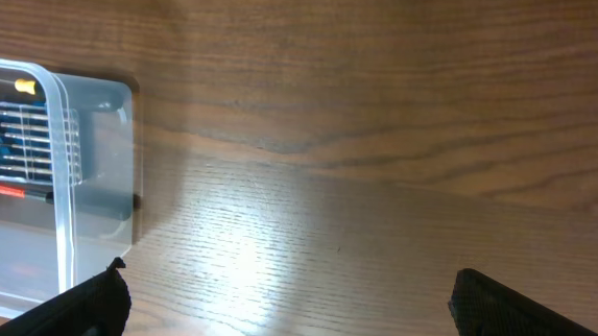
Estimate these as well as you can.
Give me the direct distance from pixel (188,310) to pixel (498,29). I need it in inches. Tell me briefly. Straight-line distance, pixel (188,310) to pixel (498,29): 14.4 in.
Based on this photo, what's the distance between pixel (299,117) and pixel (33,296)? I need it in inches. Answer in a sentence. Measured point to point, pixel (299,117) and pixel (33,296) are 14.1 in apart.
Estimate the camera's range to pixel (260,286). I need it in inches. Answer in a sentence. The camera sees pixel (260,286) at a depth of 12.6 in.
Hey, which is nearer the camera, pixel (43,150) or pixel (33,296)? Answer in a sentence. Of pixel (43,150) and pixel (33,296), the one in front from the camera's view is pixel (43,150).
